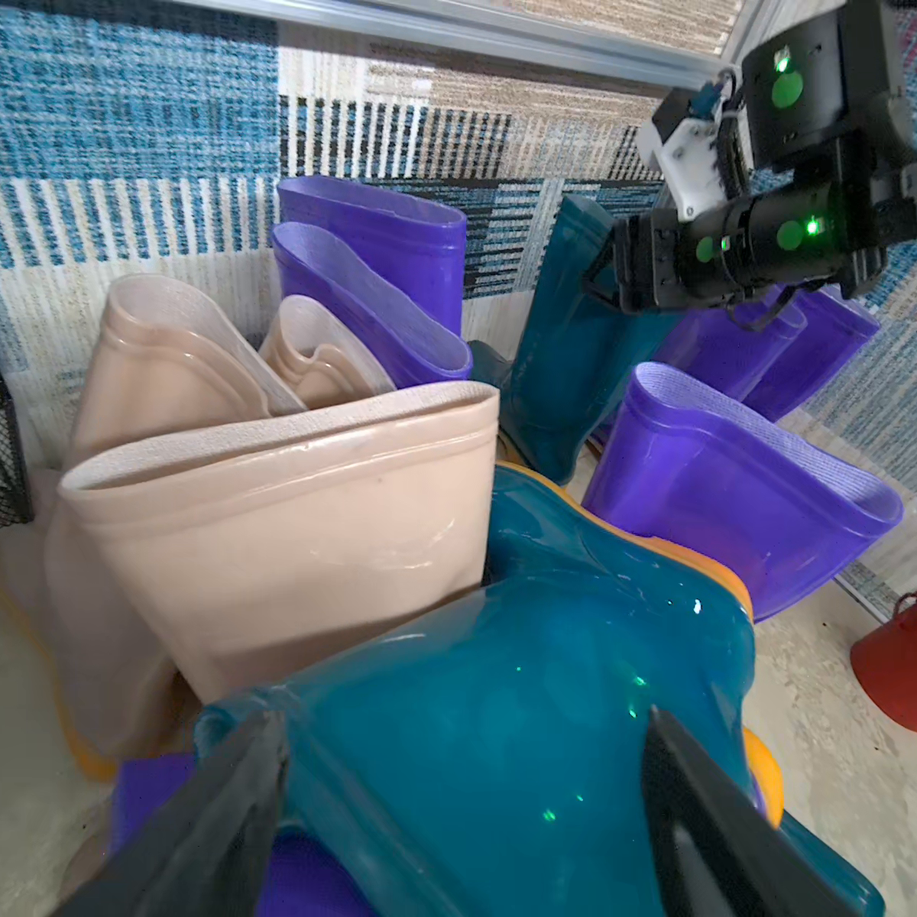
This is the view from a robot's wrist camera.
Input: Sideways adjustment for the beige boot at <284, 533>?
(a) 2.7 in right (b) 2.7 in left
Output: b
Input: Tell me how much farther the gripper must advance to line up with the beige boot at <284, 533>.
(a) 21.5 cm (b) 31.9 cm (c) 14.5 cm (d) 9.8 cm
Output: d
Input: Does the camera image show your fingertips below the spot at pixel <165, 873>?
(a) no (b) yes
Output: a
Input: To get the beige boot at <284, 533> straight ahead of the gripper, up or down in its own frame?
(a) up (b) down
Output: b
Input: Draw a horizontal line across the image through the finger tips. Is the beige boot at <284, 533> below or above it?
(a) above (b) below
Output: a
